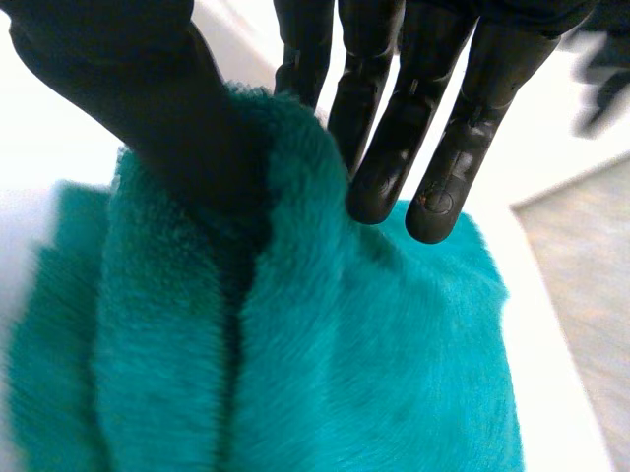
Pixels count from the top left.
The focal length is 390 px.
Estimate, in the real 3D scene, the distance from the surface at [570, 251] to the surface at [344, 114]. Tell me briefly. Around 75.4 cm.
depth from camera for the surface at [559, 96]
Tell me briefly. Somewhere near 64.6 cm.
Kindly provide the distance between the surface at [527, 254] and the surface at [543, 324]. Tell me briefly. I'd say 17.6 cm.
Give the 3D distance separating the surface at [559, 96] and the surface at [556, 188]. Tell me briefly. Roughly 22.3 cm.
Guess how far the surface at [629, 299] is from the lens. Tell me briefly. Estimated at 62.0 cm.
